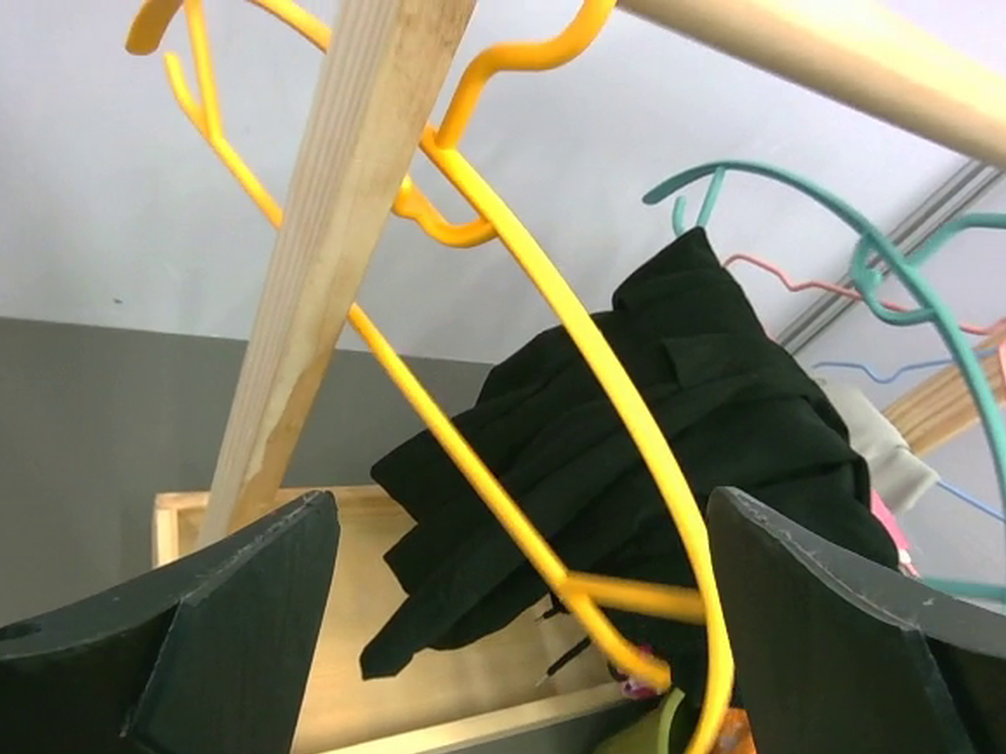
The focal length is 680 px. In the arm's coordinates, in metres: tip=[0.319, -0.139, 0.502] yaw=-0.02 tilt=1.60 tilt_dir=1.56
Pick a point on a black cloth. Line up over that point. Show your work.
Black cloth: pixel (744, 417)
Where the gripper would land: below the picture
Offset right in the picture: about 0.163 m
Offset up in the picture: about 0.150 m
Picture right, in the arm's axes = (cos(yaw), sin(yaw)) = (cos(-0.02), sin(-0.02)) = (1.000, -0.020)
Picture up, in the arm's axes = (-sin(yaw), cos(yaw)) = (0.020, 1.000)
Move = offset right * picture right + offset up * picture up = 0.163 * (1.000, -0.020) + 0.150 * (0.020, 1.000) = (0.166, 0.147) m
New position = tip + move = (0.319, -0.139) + (0.166, 0.147) = (0.485, 0.008) m
Length of the move = sqrt(0.166^2 + 0.147^2) = 0.222 m
Lined up already (within 0.02 m)? 0.222 >= 0.02, so no
